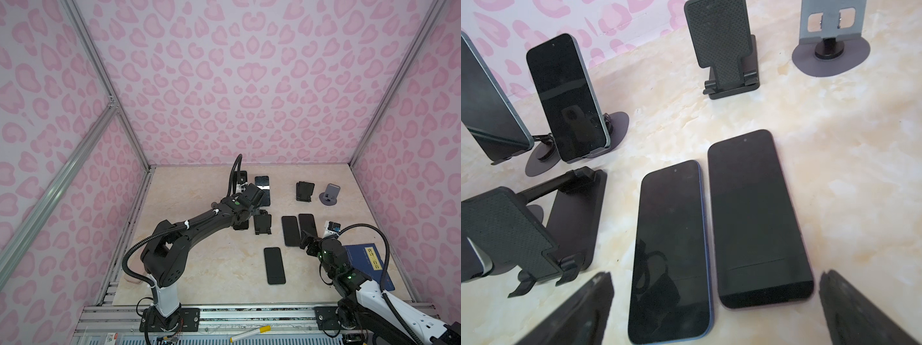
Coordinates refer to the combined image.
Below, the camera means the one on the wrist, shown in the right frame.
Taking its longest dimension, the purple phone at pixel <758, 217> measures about fifteen centimetres.
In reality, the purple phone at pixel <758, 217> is seven centimetres wide.
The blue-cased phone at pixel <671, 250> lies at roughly nineteen centimetres from the camera.
